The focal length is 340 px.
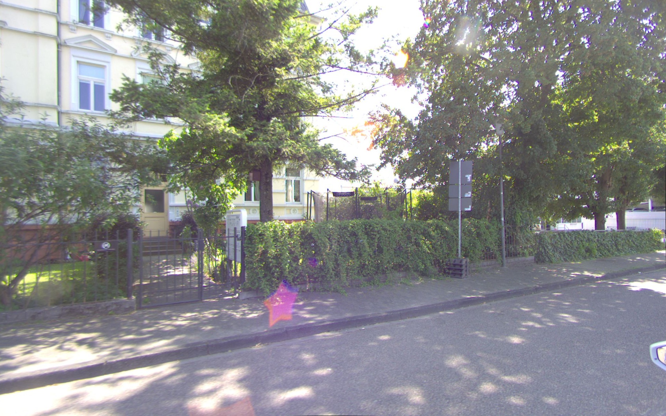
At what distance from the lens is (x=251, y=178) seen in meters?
8.84

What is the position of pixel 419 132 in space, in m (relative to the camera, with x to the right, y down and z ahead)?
(2.45, -2.21, 9.99)

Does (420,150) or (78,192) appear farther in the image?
(420,150)

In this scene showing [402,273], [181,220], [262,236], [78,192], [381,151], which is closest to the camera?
[78,192]

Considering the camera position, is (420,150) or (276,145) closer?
(276,145)

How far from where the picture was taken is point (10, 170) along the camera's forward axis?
4.36 m

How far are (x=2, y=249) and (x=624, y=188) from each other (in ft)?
74.3

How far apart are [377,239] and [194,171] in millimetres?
6085

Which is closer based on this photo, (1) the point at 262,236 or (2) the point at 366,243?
(1) the point at 262,236

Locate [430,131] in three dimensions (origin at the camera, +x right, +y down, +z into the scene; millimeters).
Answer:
(2596, -2070, 9282)

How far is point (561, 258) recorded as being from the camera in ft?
39.9

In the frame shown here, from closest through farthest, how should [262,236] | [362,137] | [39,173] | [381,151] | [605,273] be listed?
[39,173], [262,236], [362,137], [605,273], [381,151]

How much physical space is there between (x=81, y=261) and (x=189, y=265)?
4890 millimetres

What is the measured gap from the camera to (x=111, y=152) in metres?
6.51

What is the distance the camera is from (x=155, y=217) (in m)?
16.3

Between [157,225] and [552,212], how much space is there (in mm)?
19205

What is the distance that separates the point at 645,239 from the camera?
16.3m

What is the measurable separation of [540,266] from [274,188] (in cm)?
1336

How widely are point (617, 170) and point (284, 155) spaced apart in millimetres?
17165

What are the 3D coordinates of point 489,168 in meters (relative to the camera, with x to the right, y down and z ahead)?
(4.56, -1.19, 10.09)

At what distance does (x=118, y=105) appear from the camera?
6.19m

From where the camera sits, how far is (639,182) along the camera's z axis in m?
16.5

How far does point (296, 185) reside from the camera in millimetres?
20669
